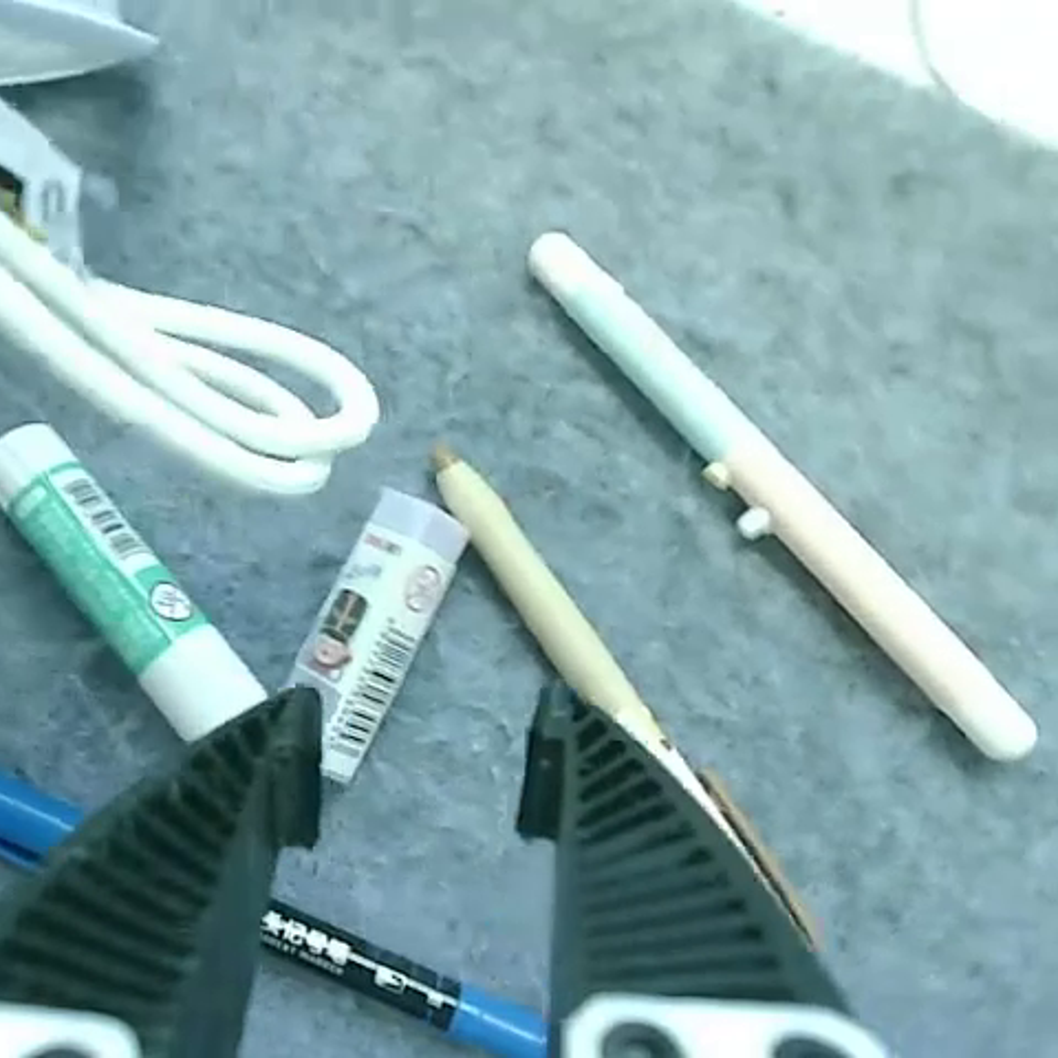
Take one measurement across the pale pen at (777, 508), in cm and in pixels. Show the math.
Real span: about 14.4 cm
Opposite edges: (530, 251), (1017, 758)
Span in pixels = sqrt((1017 - 530)^2 + (758 - 251)^2) = 703 px
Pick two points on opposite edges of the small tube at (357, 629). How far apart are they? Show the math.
Real span: about 2.2 cm
Opposite edges: (320, 610), (414, 658)
Span in pixels = sqrt((414 - 320)^2 + (658 - 610)^2) = 106 px
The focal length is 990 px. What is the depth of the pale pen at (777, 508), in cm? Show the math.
Distance from the camera = focal length * real span / span in pixels = 990 * 14.4 / 703 = 20.3 cm
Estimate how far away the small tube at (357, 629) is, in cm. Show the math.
Distance from the camera = focal length * real span / span in pixels = 990 * 2.2 / 106 = 20.5 cm
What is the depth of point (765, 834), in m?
0.20
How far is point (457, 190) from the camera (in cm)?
23.4
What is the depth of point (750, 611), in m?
0.21
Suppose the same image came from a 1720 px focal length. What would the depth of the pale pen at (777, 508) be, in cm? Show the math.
Distance from the camera = focal length * real span / span in pixels = 1720 * 14.4 / 703 = 35.2 cm
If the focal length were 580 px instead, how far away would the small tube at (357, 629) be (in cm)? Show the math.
Distance from the camera = focal length * real span / span in pixels = 580 * 2.2 / 106 = 12.0 cm
